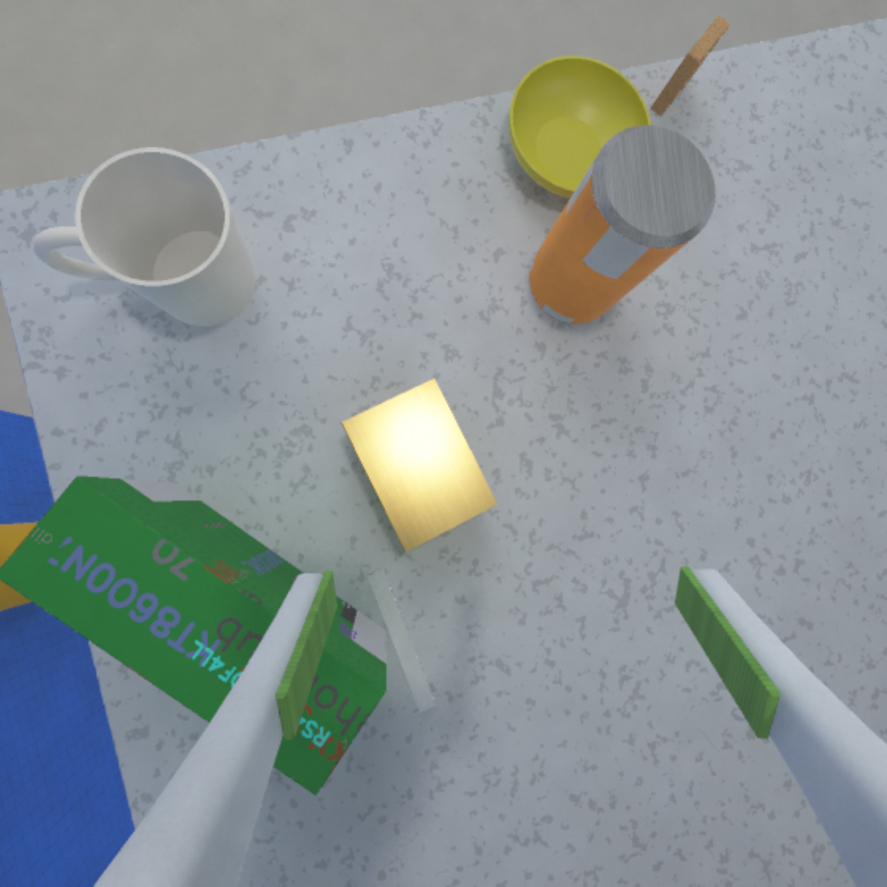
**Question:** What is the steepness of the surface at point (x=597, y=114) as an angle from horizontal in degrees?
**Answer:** 26°

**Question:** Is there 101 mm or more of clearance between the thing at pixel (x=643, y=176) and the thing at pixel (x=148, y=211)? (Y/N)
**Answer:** Y

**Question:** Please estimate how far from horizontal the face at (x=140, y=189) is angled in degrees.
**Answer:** 87°

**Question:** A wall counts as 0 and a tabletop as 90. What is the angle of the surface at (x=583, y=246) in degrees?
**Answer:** 0°

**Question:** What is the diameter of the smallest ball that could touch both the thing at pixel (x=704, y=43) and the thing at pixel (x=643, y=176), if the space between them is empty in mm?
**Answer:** 124 mm

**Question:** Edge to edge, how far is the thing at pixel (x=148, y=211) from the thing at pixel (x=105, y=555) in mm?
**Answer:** 100 mm

